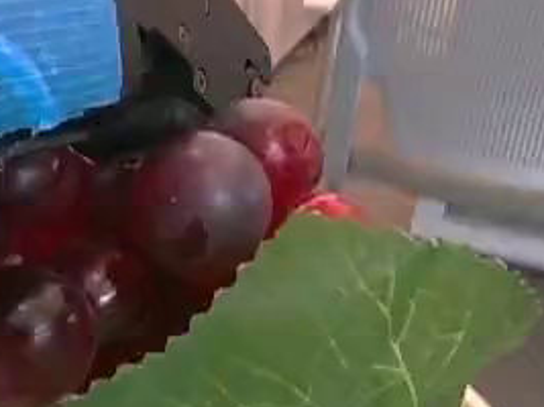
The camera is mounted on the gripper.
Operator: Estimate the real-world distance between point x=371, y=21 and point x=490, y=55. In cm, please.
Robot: From point x=371, y=21 to point x=490, y=55 it is 14.7 centimetres.
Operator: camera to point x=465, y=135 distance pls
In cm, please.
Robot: The range from the camera to point x=465, y=135 is 109.5 centimetres.
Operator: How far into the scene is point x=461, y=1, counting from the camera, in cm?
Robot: The depth of point x=461, y=1 is 102.4 centimetres.
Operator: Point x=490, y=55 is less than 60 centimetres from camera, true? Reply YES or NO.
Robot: NO.
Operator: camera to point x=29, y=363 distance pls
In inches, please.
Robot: Seen from the camera, point x=29, y=363 lies at a depth of 3.3 inches.
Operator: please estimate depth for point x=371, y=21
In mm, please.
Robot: In camera coordinates, point x=371, y=21 has a depth of 1056 millimetres.
